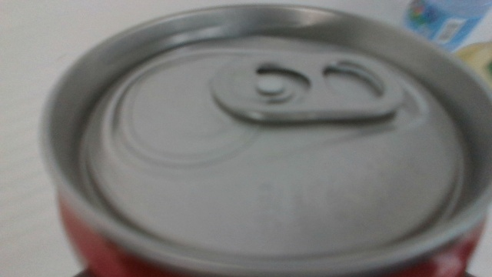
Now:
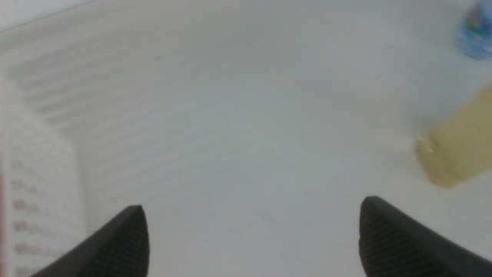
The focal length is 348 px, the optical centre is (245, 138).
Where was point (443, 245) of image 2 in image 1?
on the gripper
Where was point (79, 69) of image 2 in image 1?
out of view
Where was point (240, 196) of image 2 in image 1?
hidden
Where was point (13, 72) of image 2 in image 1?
out of view
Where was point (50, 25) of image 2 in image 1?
out of view
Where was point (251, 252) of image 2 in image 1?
out of view
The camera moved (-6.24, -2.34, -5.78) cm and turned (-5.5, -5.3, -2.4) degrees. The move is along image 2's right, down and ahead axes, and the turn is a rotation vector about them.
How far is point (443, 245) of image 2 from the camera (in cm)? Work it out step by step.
In image 1: it moves with the camera, so can't triangulate
Estimated depth ≈ 8.5 cm
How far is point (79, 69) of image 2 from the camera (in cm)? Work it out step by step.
In image 1: out of view, so can't triangulate
Estimated depth ≈ 44.6 cm
